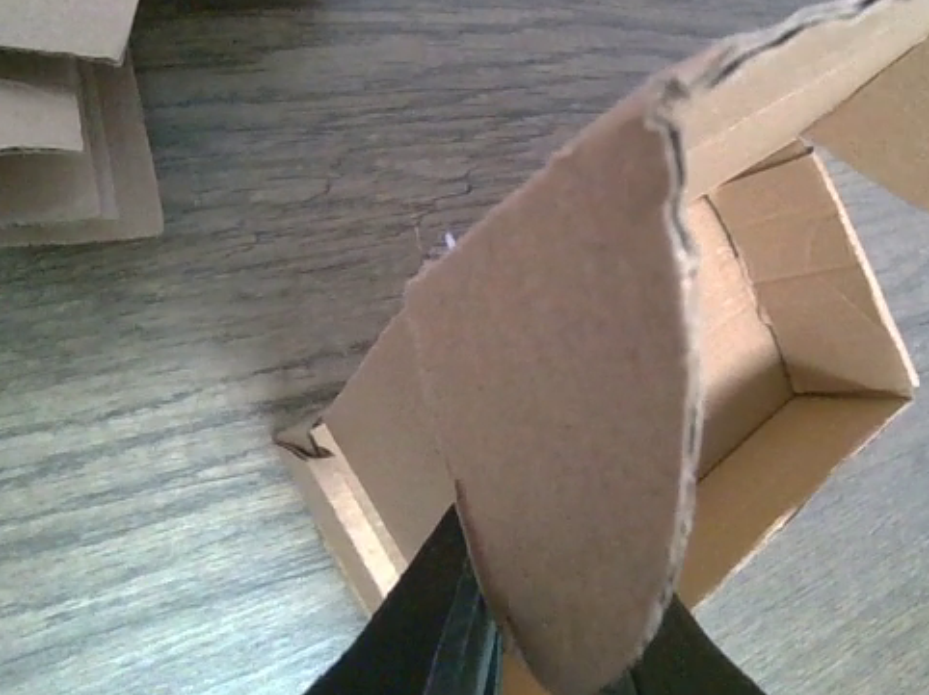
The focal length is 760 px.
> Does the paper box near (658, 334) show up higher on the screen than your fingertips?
Yes
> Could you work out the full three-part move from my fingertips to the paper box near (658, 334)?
Right by 10 mm, up by 42 mm, back by 21 mm
